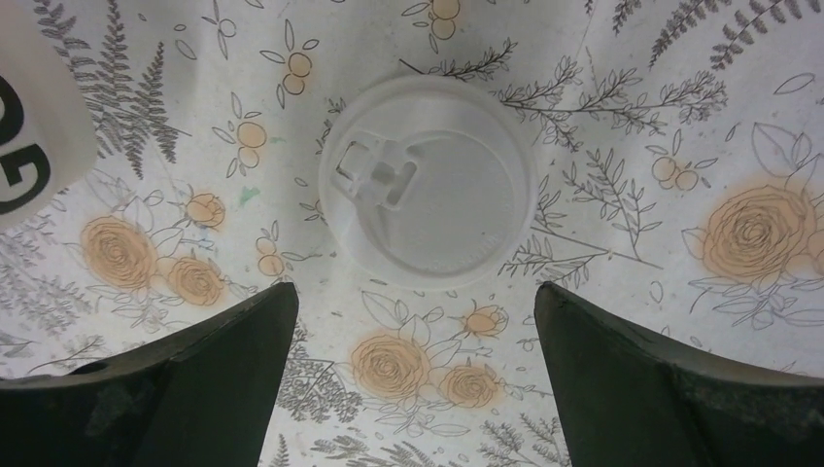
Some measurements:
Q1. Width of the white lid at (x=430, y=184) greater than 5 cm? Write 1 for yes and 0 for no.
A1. 1

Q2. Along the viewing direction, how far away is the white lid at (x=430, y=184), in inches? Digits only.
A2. 6.9

